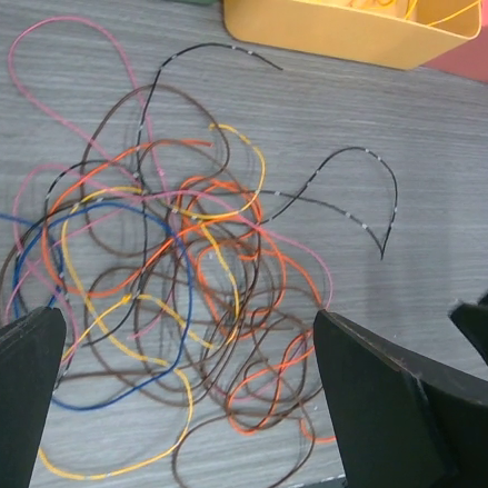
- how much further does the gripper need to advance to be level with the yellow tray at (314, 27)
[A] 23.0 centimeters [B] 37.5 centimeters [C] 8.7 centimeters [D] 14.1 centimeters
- A
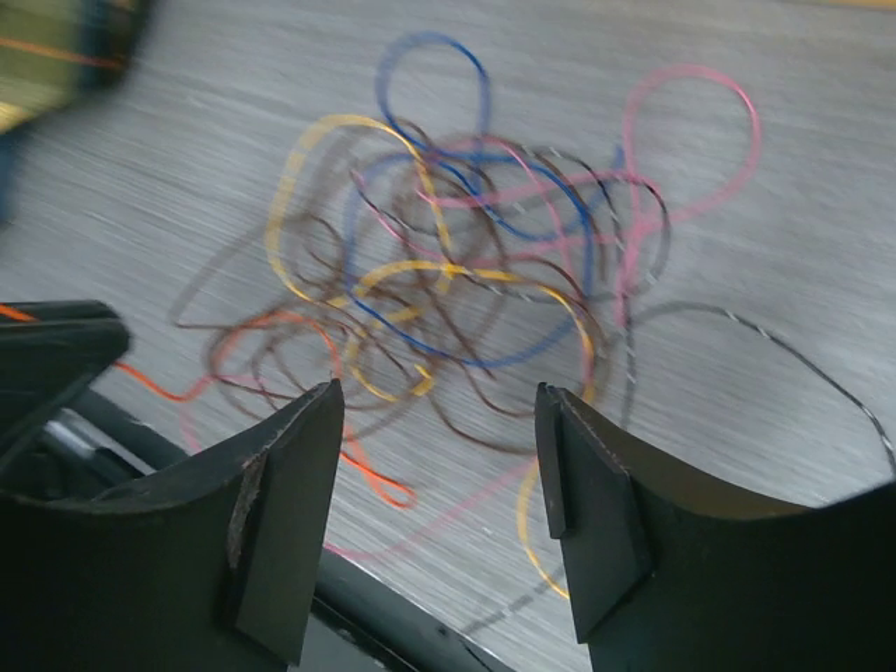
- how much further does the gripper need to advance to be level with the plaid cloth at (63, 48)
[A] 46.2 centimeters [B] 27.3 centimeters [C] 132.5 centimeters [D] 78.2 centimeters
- B
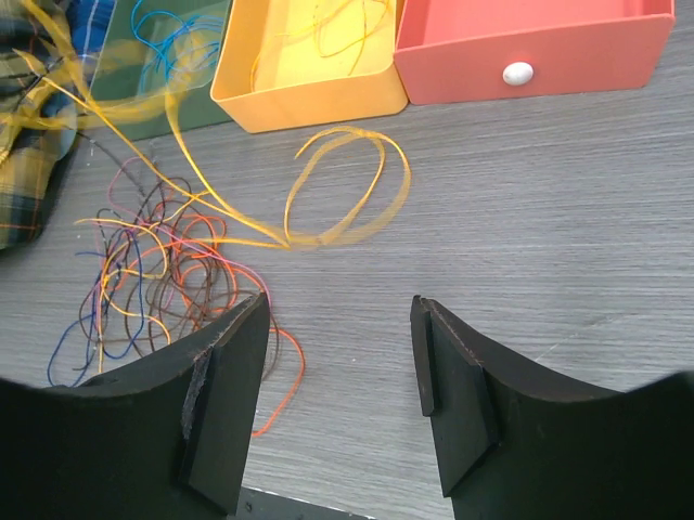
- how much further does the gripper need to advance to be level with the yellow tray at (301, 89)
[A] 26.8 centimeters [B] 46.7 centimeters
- A
